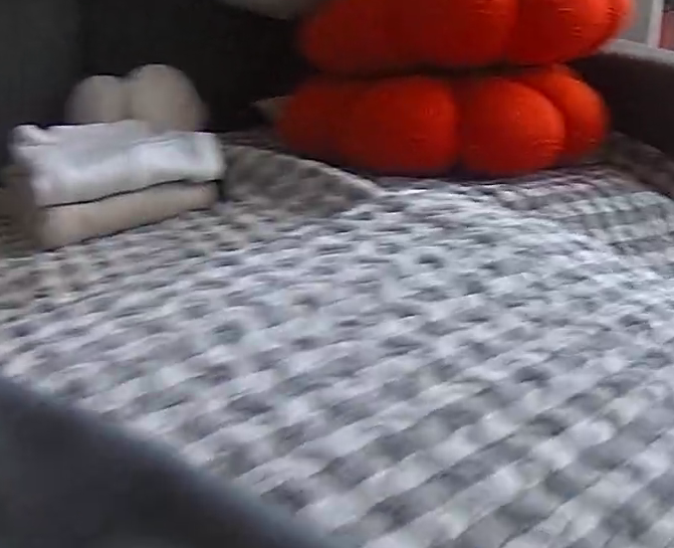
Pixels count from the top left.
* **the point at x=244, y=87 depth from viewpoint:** 981 millimetres
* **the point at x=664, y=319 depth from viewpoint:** 434 millimetres
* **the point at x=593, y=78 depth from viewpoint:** 871 millimetres
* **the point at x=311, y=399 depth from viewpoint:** 354 millimetres
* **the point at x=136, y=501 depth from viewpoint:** 243 millimetres
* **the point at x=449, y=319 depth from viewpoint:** 432 millimetres
